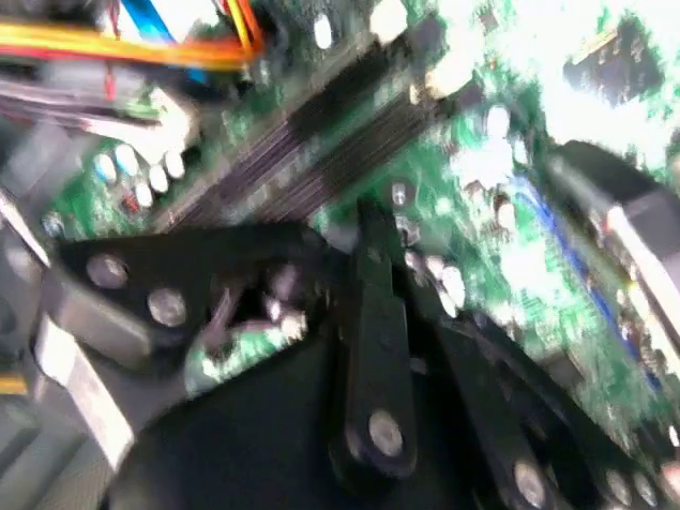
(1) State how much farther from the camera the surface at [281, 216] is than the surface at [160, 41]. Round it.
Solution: Around 6 centimetres.
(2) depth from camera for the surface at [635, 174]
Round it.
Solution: Around 8 centimetres.
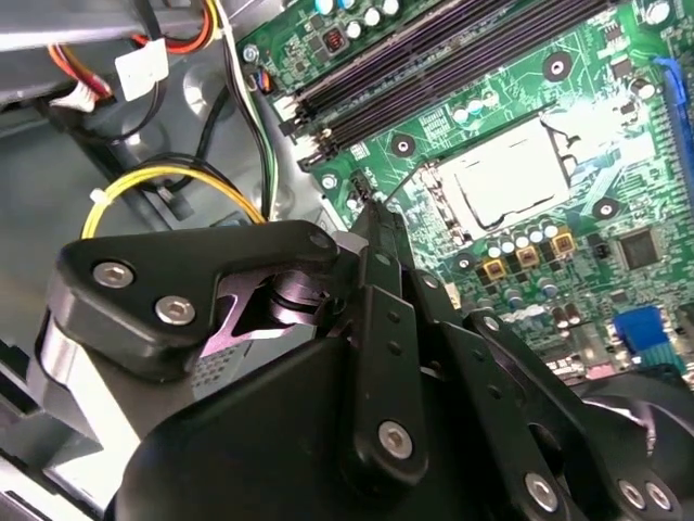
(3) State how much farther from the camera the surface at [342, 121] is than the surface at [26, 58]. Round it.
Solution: Around 5 centimetres.
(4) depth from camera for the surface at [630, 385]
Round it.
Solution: Around 20 centimetres.
